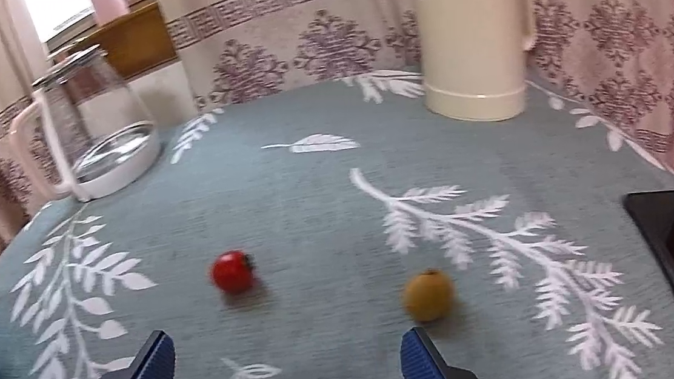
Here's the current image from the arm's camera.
Q1. Approaching the small red tomato seen at 231,271 to sweep it over to the small yellow fruit seen at 427,299: come at it from the left or right, in camera terms?
A1. Left

Q2. If the arm must grab whichever item is horizontally nearer the right edge of the image, which does it take, the small yellow fruit seen at 427,299 or the small red tomato seen at 231,271?
A2. The small yellow fruit

